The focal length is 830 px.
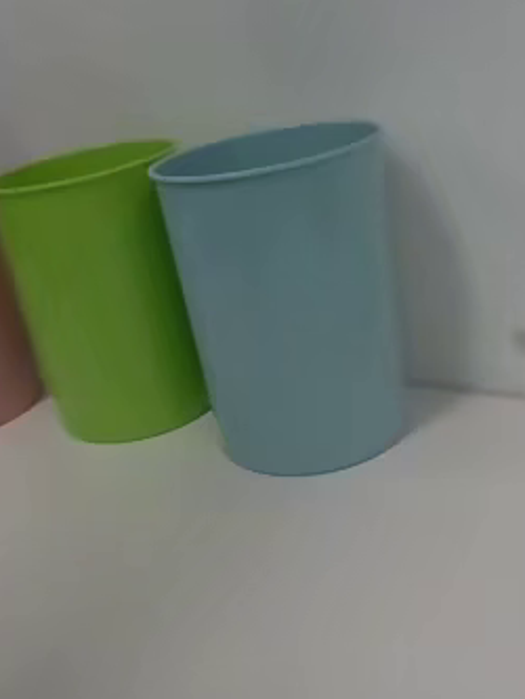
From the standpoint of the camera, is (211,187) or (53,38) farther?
(53,38)

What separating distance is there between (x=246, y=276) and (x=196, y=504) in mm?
169

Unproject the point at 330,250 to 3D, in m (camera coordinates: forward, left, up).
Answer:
(0.500, -0.041, 0.059)

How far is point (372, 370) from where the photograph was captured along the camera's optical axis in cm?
55.9

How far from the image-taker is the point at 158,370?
64.9 centimetres

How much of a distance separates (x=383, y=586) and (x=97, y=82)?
1.602 feet

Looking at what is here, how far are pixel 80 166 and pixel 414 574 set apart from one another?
1.461ft

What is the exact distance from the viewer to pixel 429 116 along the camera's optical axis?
56.2 cm

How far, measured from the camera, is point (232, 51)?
0.625 meters

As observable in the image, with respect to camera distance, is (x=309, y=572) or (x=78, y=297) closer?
(x=309, y=572)

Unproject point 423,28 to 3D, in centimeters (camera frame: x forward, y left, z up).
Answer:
(53.7, -10.2, 20.5)

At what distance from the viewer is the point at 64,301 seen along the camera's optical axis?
61.8 cm

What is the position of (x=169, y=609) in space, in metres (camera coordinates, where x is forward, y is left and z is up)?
(0.480, 0.055, -0.154)

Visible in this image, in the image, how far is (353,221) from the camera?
503mm

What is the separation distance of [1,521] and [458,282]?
0.378 metres

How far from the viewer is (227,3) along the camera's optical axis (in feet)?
1.997

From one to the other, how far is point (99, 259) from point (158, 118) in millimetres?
161

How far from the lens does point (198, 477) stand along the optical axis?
60.4 cm

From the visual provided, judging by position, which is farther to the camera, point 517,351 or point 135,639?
point 517,351

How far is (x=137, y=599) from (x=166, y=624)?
0.032 m

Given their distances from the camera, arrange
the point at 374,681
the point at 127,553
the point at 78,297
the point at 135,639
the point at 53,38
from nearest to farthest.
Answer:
1. the point at 374,681
2. the point at 135,639
3. the point at 127,553
4. the point at 78,297
5. the point at 53,38

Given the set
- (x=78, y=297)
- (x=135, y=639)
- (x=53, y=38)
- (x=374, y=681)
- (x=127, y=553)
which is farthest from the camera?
(x=53, y=38)

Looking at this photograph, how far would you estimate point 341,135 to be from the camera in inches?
23.45
